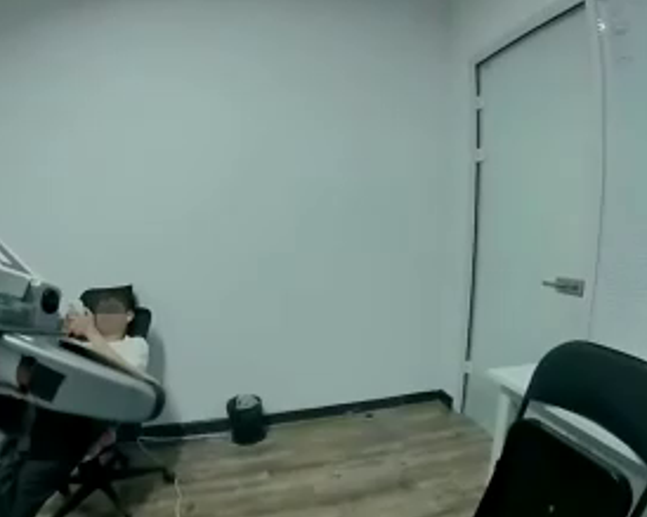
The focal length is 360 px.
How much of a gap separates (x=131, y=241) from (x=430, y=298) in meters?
1.903

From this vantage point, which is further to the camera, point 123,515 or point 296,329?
point 296,329

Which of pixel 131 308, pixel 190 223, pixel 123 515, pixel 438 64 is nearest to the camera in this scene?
pixel 123 515

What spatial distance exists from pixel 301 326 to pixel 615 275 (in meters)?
1.717

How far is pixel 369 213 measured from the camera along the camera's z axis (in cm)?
227.1

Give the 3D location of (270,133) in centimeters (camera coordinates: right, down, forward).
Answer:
(-31.5, -74.1, 217.9)

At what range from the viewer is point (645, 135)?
106.1 cm

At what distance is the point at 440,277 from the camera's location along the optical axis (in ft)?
7.712

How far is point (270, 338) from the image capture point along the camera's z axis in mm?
2185

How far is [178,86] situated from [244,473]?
2.230 m

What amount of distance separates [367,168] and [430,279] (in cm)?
82.6

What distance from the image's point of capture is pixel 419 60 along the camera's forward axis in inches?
92.12

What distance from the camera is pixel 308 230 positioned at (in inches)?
87.13

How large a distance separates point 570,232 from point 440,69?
152.2 cm

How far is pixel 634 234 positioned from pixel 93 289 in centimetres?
257.8

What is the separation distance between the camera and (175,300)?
2.095 meters

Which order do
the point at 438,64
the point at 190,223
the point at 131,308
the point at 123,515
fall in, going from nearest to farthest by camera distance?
the point at 123,515, the point at 131,308, the point at 190,223, the point at 438,64

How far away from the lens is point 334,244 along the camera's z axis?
2.240m

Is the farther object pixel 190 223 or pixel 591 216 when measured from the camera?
pixel 190 223

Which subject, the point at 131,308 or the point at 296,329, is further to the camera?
the point at 296,329

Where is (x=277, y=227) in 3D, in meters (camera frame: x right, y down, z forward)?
(-0.272, -0.184, 2.185)

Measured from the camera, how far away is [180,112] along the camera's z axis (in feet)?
6.893

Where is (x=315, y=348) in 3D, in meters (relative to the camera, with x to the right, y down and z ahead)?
(-0.060, 0.563, 2.228)
